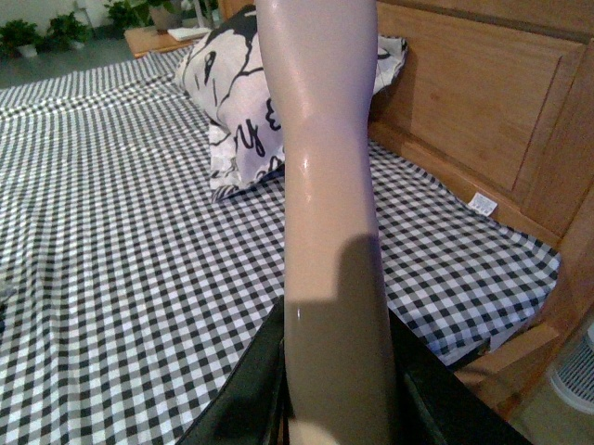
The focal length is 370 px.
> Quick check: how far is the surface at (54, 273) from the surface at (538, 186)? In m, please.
It's about 0.677 m.
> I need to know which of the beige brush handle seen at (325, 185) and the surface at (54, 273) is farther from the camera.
The surface at (54, 273) is further away.
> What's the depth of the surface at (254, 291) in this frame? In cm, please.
I'd say 47.5 cm.
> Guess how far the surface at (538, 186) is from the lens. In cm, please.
I'd say 46.9 cm.
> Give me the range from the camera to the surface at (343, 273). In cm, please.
7.9 cm.
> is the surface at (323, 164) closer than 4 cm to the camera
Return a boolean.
False
